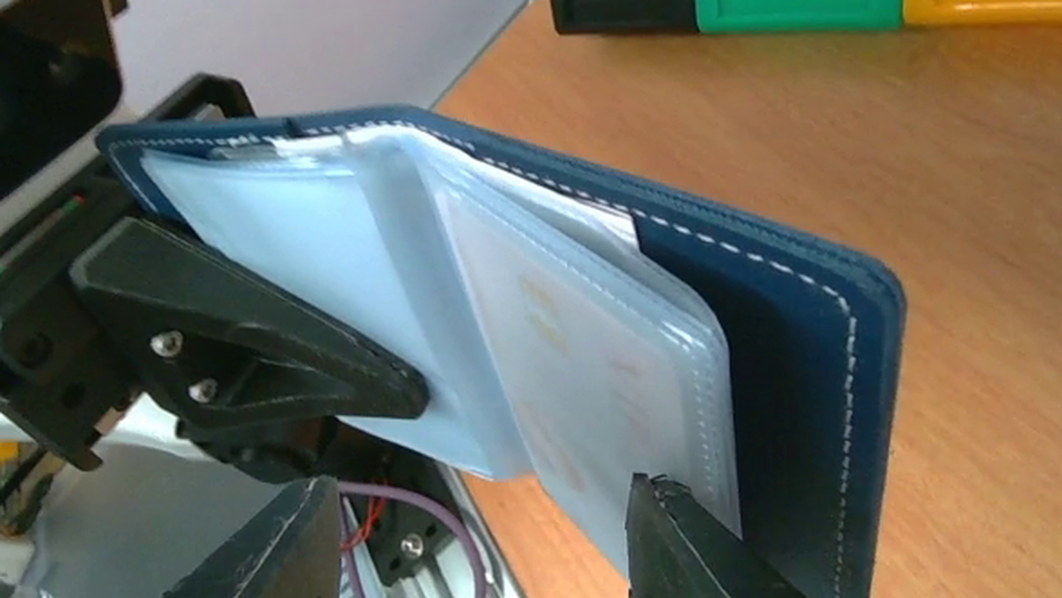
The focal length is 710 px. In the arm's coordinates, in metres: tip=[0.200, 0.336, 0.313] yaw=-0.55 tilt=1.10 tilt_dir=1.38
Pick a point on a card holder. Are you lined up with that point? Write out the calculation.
Card holder: at (811, 313)
Going straight down, the gripper lands at: (625, 558)
Gap right in the picture ≈ 0.047 m
Gap up in the picture ≈ 0.013 m
Picture right, in the arm's axes = (cos(yaw), sin(yaw)) = (cos(-0.55), sin(-0.55)) = (0.853, -0.523)
Picture up, in the arm's axes = (-sin(yaw), cos(yaw)) = (0.523, 0.853)
Move = gap right * picture right + gap up * picture up = 0.047 * (0.853, -0.523) + 0.013 * (0.523, 0.853) = (0.047, -0.013) m
New position = tip + move = (0.200, 0.336) + (0.047, -0.013) = (0.247, 0.323) m
Length of the move = sqrt(0.047^2 + (-0.013)^2) = 0.049 m
Lined up (within 0.02 m)? 0.049 >= 0.02, so no
